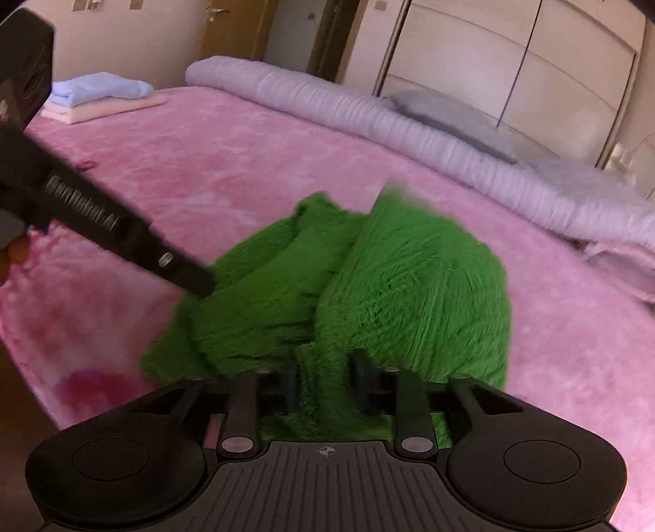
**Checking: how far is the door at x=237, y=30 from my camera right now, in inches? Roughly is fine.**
Around 57 inches.

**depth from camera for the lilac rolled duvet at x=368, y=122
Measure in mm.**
Its depth is about 747 millimetres.

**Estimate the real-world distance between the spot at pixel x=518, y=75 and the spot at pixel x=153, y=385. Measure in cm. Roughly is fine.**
Just about 222 centimetres.

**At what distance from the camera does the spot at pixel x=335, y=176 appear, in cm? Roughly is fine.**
50 centimetres, roughly.

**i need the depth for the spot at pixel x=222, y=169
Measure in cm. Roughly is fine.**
Estimated at 41 centimetres.

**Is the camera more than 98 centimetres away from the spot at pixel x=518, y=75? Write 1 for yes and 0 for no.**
1

